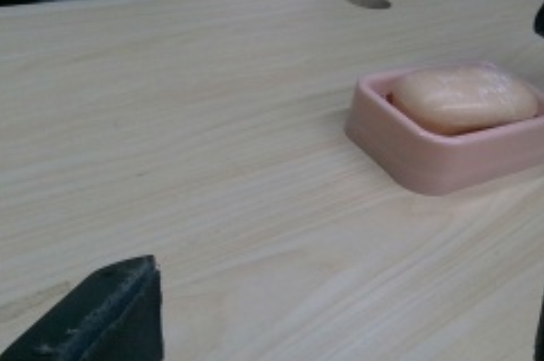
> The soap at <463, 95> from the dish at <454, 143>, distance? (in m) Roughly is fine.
approx. 0.04 m
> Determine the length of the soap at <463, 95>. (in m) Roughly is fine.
approx. 0.08 m
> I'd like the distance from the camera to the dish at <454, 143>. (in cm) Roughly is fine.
approx. 26 cm
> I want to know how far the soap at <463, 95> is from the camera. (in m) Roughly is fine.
approx. 0.27 m
